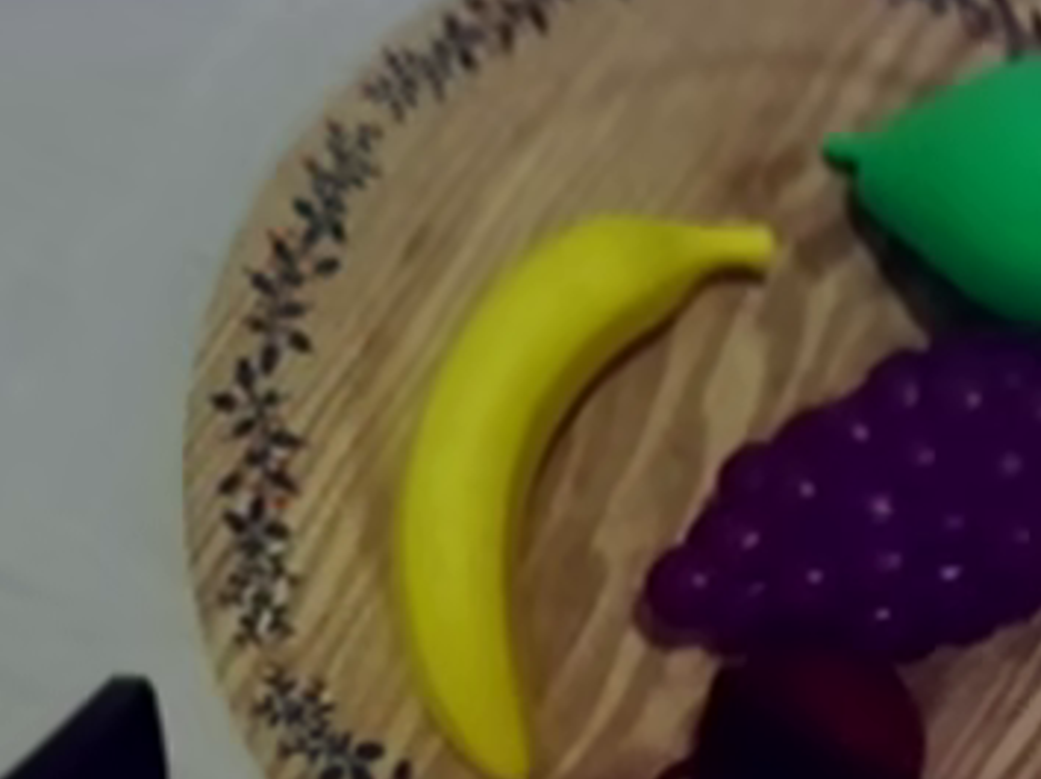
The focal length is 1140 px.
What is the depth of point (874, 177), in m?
0.279
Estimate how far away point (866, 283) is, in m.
0.292
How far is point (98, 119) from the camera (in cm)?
37.9
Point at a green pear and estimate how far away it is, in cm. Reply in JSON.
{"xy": [1033, 177], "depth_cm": 23.0}
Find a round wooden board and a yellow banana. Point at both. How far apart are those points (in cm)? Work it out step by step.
Round wooden board: pixel (266, 327), depth ≈ 32.8 cm
Yellow banana: pixel (489, 504), depth ≈ 28.0 cm
Difference across the image ≈ 8.0 cm
Depth difference = 32.8 - 28.0 = 4.8 cm
Total distance = √(difference across the image² + depth difference²) = √(8.0² + 4.8²) = 9.3 cm
